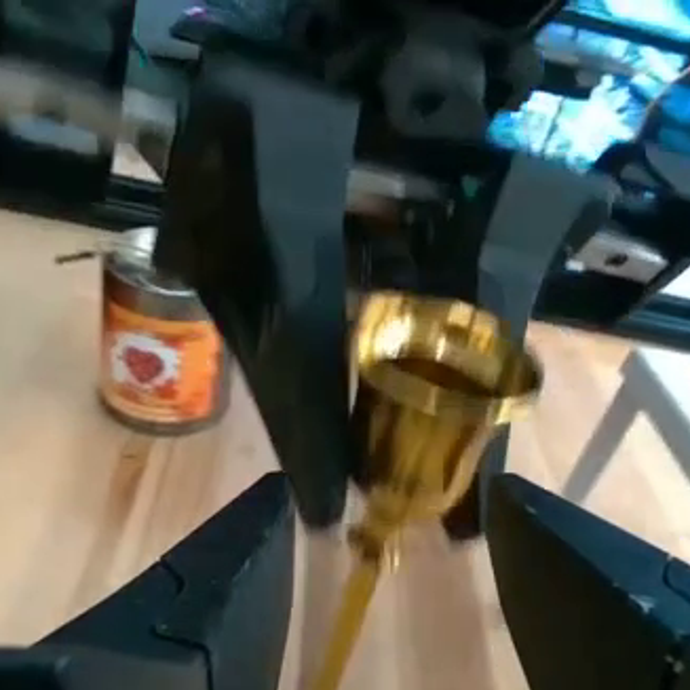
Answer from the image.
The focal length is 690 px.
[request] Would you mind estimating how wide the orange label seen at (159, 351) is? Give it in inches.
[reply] 2.4
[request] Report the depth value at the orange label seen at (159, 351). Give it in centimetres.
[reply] 34.8
